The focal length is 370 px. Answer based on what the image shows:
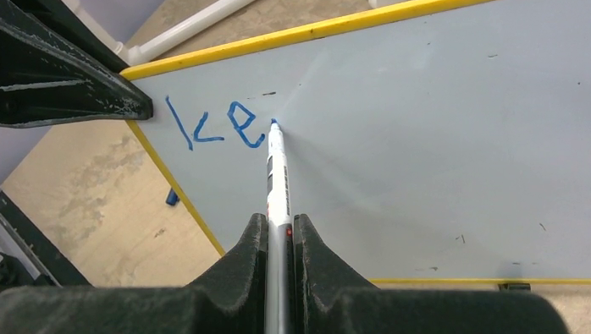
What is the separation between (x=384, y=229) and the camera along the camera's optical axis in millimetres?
241

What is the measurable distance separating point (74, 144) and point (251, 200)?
44.1 centimetres

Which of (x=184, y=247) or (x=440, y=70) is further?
(x=184, y=247)

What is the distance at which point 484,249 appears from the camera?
23.6cm

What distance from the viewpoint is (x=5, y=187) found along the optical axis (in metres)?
0.562

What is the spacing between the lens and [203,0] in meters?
0.640

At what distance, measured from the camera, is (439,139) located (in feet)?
0.611

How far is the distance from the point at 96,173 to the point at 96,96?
35.4cm

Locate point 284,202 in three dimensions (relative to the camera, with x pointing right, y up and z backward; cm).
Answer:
(-0.5, -1.5, -15.4)

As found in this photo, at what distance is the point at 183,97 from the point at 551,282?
267mm

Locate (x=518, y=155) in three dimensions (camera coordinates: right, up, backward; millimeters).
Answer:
(110, 6, -183)

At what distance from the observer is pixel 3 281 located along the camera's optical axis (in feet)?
1.429

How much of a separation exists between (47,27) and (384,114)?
0.170 m

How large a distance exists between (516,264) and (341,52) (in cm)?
18.4

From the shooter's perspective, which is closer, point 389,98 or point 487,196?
point 389,98

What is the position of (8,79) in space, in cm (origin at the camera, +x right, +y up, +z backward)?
(-14.6, 4.5, -18.3)

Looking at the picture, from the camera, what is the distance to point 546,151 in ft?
0.583

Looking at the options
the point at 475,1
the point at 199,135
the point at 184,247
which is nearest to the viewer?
the point at 475,1

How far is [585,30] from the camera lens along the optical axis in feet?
0.460

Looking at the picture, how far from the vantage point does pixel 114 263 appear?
16.32 inches

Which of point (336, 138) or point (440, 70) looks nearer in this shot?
point (440, 70)

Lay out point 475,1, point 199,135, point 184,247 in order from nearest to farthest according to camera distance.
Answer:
point 475,1, point 199,135, point 184,247

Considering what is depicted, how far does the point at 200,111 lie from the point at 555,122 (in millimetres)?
174
